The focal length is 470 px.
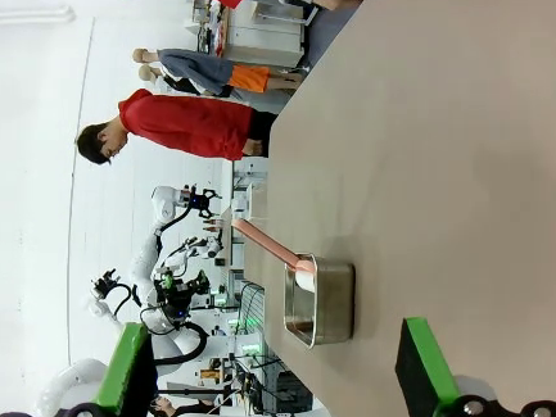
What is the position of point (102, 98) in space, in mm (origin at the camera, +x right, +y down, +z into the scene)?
(-1907, -1195, 4703)

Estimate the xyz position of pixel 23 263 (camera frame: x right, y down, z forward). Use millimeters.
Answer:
(-2525, 544, 4126)

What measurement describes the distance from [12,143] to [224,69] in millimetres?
2366

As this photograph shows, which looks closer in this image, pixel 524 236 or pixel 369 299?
pixel 524 236

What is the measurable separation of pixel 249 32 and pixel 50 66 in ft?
7.60

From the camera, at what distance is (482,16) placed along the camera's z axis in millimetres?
340

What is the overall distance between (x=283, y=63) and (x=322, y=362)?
368.8 cm

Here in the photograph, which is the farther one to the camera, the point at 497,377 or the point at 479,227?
the point at 479,227

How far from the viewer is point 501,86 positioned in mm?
320

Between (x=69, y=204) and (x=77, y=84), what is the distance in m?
1.32

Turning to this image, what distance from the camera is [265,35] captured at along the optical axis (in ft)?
12.91

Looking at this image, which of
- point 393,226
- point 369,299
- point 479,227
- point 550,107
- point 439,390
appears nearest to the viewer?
point 439,390

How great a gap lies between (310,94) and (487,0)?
56.7 centimetres

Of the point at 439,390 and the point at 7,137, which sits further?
the point at 7,137

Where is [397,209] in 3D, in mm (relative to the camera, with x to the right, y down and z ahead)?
(130, 1, 496)

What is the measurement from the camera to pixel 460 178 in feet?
1.23

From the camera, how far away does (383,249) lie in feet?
1.72

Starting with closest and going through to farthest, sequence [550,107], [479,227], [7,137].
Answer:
[550,107] → [479,227] → [7,137]

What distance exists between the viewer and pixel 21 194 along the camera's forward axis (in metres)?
4.21

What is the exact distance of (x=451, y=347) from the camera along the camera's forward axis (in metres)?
0.37

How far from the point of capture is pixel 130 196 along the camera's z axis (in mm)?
4583

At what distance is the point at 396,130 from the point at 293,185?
1.574 ft

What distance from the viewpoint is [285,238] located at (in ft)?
3.35
